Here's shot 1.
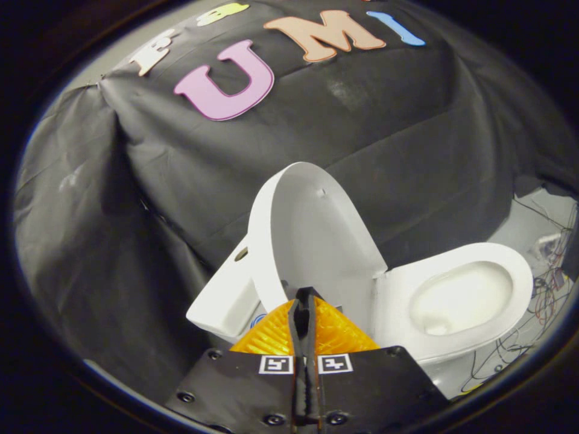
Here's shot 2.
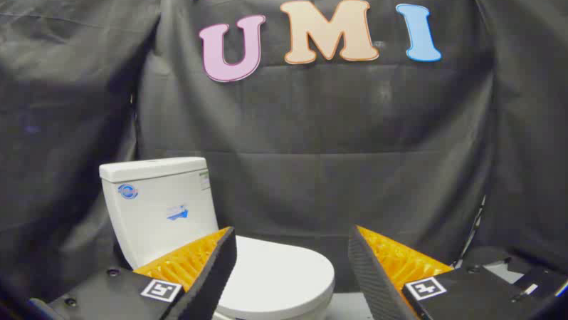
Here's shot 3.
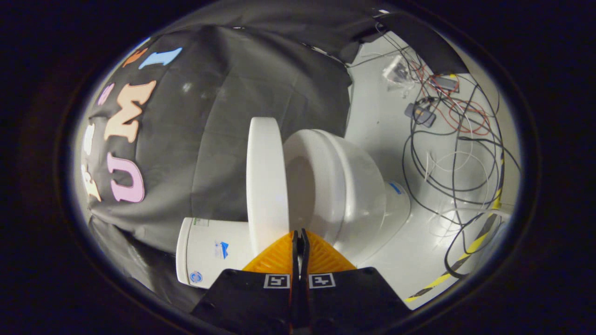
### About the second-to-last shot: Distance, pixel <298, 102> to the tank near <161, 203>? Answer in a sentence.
The straight-line distance between pixel <298, 102> and the tank near <161, 203> is 58.7 cm.

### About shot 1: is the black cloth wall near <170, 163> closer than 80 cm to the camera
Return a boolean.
true

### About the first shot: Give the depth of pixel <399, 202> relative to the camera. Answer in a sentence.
The range from the camera to pixel <399, 202> is 60.0 cm.

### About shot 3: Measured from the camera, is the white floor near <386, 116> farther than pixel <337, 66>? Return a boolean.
false

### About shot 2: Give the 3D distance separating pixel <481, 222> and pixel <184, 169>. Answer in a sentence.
The distance of pixel <481, 222> from pixel <184, 169> is about 121.4 cm.

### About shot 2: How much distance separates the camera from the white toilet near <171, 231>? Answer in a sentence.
The distance from the camera to the white toilet near <171, 231> is 55.8 cm.

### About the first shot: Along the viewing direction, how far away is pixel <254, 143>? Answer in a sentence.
In camera coordinates, pixel <254, 143> has a depth of 55.1 cm.

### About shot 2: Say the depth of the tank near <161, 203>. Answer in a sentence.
In camera coordinates, the tank near <161, 203> has a depth of 55.4 cm.

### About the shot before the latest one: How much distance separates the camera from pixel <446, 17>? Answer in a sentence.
Pixel <446, 17> has a depth from the camera of 60.4 cm.

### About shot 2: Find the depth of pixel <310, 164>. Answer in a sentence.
Pixel <310, 164> is at a depth of 83.5 cm.

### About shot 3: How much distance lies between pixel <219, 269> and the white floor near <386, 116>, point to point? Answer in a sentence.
The actual distance between pixel <219, 269> and the white floor near <386, 116> is close to 82.1 cm.

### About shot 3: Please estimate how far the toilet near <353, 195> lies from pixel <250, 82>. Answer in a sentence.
The distance from the toilet near <353, 195> to pixel <250, 82> is 71.7 cm.

